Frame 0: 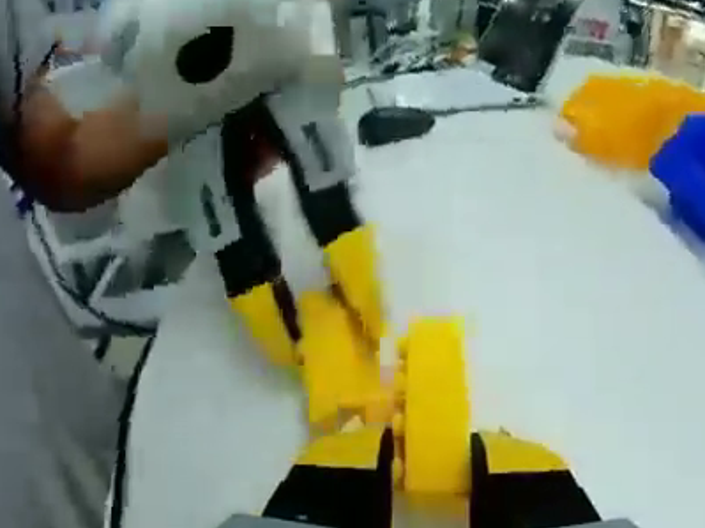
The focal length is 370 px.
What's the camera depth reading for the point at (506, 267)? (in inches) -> Along the camera's viewing axis, the point at (506, 267) is 7.9 inches out.
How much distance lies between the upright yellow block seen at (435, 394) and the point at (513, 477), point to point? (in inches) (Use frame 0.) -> The upright yellow block seen at (435, 394) and the point at (513, 477) sit about 1.6 inches from each other.
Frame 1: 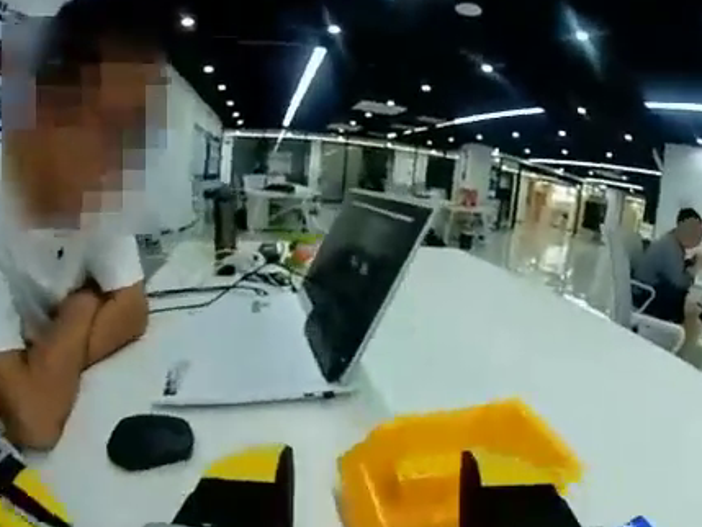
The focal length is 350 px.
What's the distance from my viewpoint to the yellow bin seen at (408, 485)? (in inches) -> The z-distance from the camera to the yellow bin seen at (408, 485) is 8.0 inches.
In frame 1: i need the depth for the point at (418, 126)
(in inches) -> The z-distance from the camera to the point at (418, 126) is 196.5 inches.
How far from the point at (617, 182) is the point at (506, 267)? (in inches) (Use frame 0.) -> Going straight from the point at (506, 267) to the point at (617, 182) covers 6.6 inches.
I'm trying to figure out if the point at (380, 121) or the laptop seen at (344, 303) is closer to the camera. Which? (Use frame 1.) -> Measured from the camera, the closer of the point at (380, 121) and the laptop seen at (344, 303) is the laptop seen at (344, 303).
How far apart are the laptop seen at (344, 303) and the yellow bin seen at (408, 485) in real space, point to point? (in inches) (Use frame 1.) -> The Euclidean distance from the laptop seen at (344, 303) to the yellow bin seen at (408, 485) measures 11.9 inches.
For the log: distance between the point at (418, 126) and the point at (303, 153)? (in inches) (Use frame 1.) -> Going straight from the point at (418, 126) to the point at (303, 153) covers 72.2 inches.
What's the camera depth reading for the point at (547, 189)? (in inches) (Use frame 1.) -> From the lens, the point at (547, 189) is about 180.6 inches away.
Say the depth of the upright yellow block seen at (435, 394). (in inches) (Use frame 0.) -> The camera sees the upright yellow block seen at (435, 394) at a depth of 4.3 inches.
